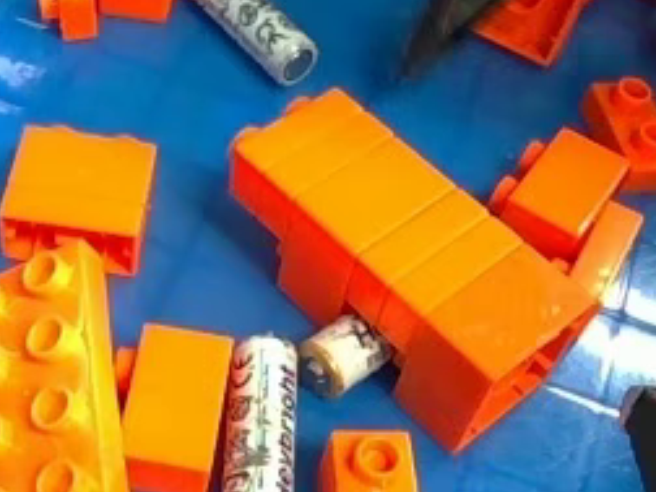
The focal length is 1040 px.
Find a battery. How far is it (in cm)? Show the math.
Location: (259, 469)
Endpoints: (224, 452), (291, 453)
Size in the image = √((291 - 224)² + (453 - 452)²) = 67 px
Real size ≈ 1.2 cm
Distance from the camera = focal length × real size / size in the image = 1040 × 1.2 / 67 = 18.6 cm
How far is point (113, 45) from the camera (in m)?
0.255
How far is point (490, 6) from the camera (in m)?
0.227
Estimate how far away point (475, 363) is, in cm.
18.1
